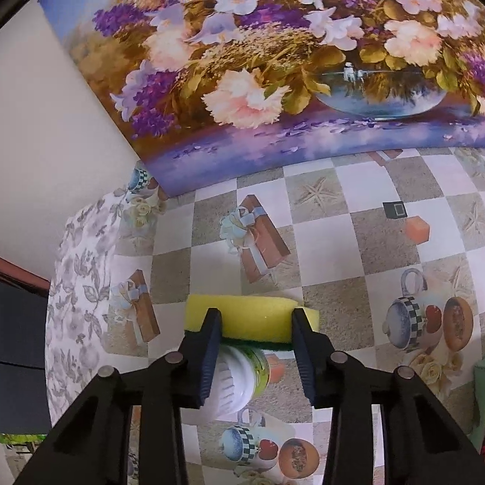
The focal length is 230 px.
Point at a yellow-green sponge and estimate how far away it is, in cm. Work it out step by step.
Pixel: (257, 320)
Edges: (250, 343), (254, 296)
Size in pixels = √((254 - 250)² + (343 - 296)²) = 47 px
Actual size ≈ 2.6 cm
Distance = focal length · actual size / size in pixels = 230 · 2.6 / 47 = 12.7 cm
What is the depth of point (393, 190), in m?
0.211
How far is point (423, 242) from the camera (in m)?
0.183
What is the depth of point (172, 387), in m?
0.065
